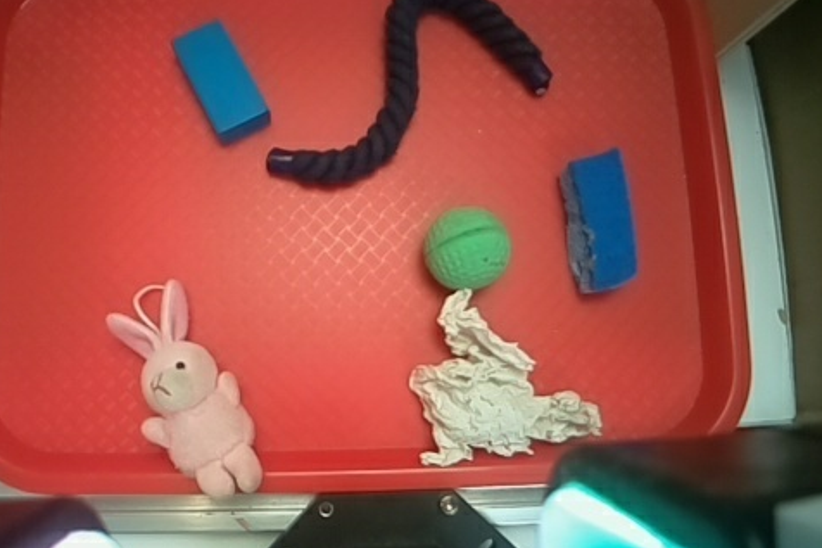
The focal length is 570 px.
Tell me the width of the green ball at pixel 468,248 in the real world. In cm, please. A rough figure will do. 4 cm
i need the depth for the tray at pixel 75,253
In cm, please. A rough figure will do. 29 cm
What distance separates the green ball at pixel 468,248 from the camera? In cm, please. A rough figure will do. 26 cm
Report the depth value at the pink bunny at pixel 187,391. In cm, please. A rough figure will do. 25 cm
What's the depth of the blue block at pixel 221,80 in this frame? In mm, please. 285 mm
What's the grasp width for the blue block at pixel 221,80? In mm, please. 29 mm
